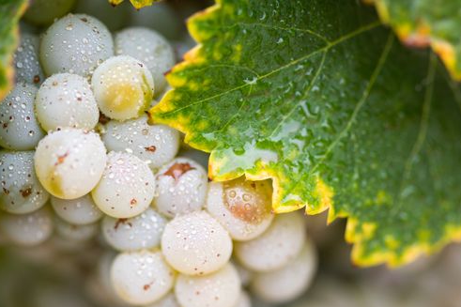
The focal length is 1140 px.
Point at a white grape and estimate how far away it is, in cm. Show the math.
Pixel: (143, 140)
Opposite edges: (104, 130), (177, 148)
Span in pixels = sqrt((177 - 104)^2 + (148 - 130)^2) = 75 px
Physical span ≈ 1.5 cm
Distance = focal length * physical span / span in pixels = 1140 * 1.5 / 75 = 22.8 cm
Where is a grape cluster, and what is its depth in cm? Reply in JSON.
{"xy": [134, 185], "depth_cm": 22.0}
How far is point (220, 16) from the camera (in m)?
0.218
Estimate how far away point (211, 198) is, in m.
0.228
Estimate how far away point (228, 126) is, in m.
0.224
